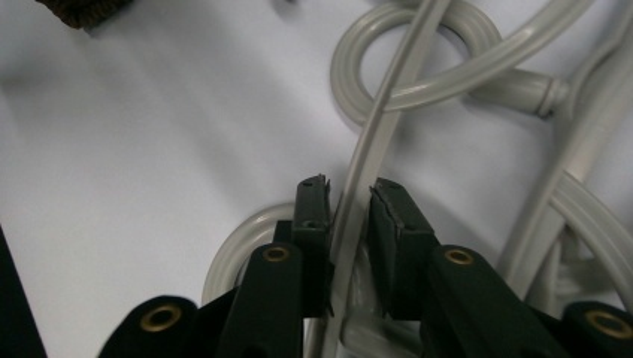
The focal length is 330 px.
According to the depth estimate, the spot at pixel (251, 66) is 5.8 inches from the camera.
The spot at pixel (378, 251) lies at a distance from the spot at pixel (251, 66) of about 4.2 inches.
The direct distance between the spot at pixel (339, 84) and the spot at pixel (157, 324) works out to 4.3 inches.
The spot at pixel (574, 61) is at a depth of 4.6 inches.
